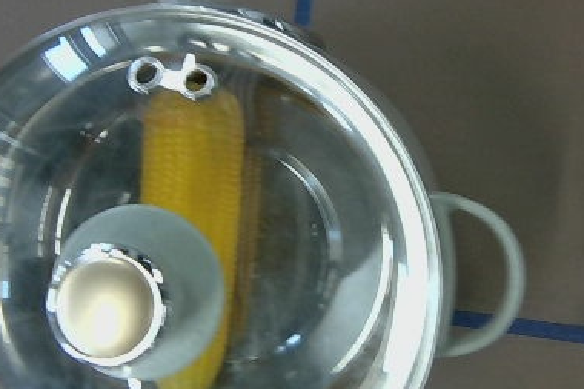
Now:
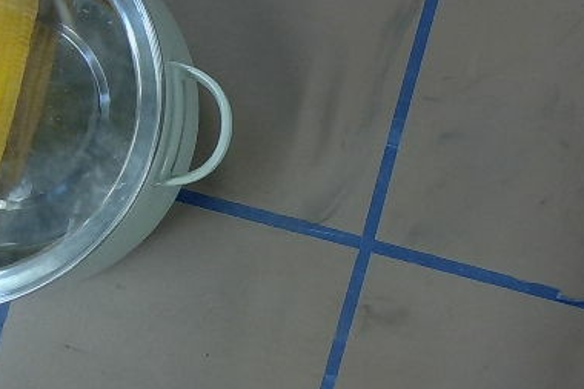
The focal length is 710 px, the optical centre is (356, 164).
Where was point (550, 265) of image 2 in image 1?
out of view
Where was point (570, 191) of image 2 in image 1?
out of view
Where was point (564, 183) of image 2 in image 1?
out of view
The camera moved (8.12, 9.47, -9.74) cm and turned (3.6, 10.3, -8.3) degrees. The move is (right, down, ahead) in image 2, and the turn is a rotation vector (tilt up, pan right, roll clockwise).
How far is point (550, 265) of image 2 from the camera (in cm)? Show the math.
Same point in image 1: out of view, so can't triangulate
Depth ≈ 54.6 cm
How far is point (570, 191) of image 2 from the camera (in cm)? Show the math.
Same point in image 1: out of view, so can't triangulate
Depth ≈ 54.8 cm
